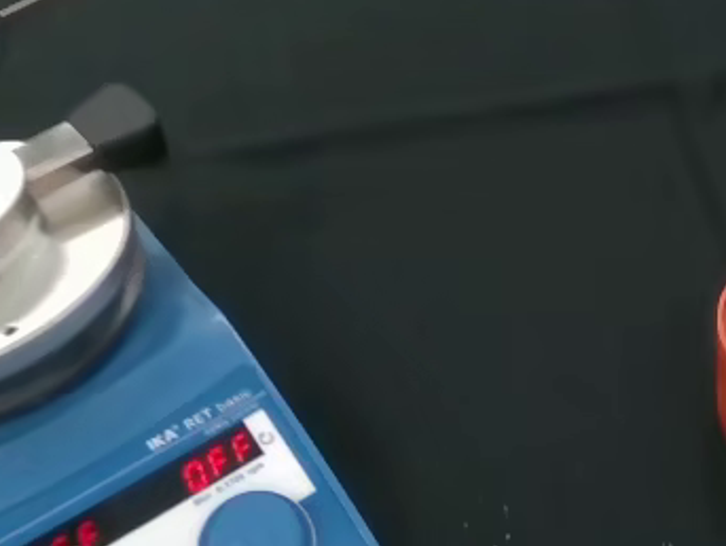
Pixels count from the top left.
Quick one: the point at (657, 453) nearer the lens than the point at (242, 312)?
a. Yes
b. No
a. Yes

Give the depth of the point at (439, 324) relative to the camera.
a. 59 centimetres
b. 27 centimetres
a. 59 centimetres

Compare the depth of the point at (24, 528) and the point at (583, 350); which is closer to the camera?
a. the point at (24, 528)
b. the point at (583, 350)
a. the point at (24, 528)

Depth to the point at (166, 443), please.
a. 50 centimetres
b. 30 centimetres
a. 50 centimetres

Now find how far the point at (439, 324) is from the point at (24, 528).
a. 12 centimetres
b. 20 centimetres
b. 20 centimetres

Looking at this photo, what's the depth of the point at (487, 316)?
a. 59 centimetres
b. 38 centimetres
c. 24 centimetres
a. 59 centimetres

